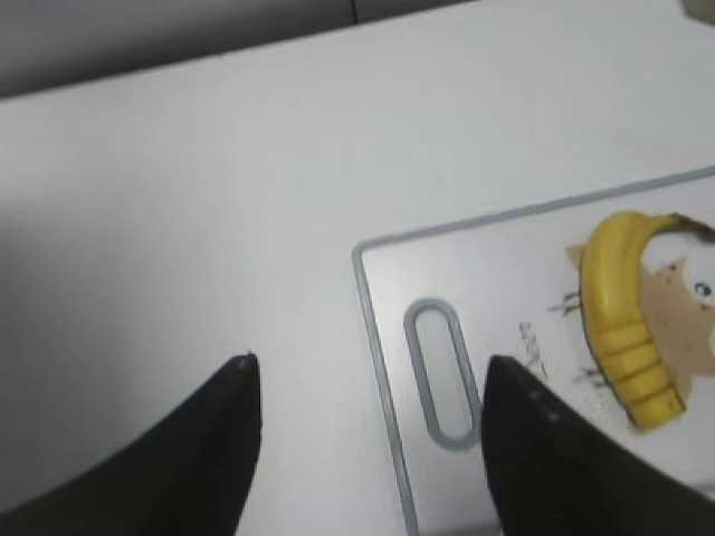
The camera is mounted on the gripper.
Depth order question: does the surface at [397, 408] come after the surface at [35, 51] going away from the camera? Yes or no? no
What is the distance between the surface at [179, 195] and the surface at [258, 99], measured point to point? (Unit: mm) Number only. 112
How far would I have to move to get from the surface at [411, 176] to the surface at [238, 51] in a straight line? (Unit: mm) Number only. 214
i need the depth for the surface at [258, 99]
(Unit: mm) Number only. 495
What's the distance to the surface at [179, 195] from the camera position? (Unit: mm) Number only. 472
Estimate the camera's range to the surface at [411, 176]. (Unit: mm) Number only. 452
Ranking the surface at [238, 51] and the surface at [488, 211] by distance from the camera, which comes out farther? surface at [238, 51]
